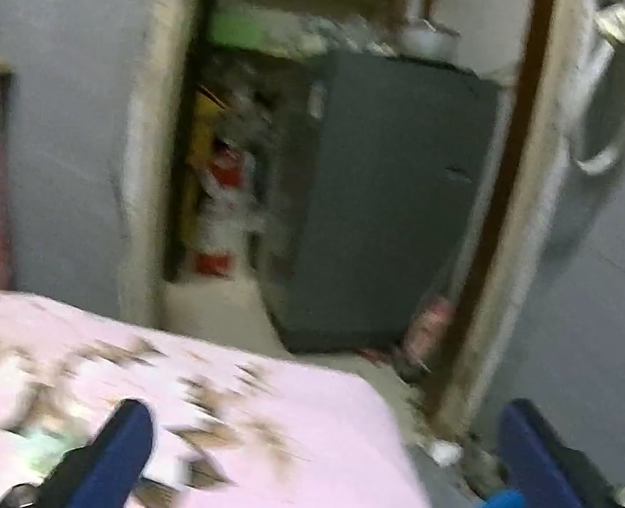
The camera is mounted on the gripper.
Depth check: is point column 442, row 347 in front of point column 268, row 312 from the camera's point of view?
yes
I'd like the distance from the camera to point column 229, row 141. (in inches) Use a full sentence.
The distance from the camera to point column 229, row 141 is 61.3 inches.
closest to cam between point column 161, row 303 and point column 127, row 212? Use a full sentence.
Point column 161, row 303 and point column 127, row 212 differ in depth, and the closer of them is point column 127, row 212.
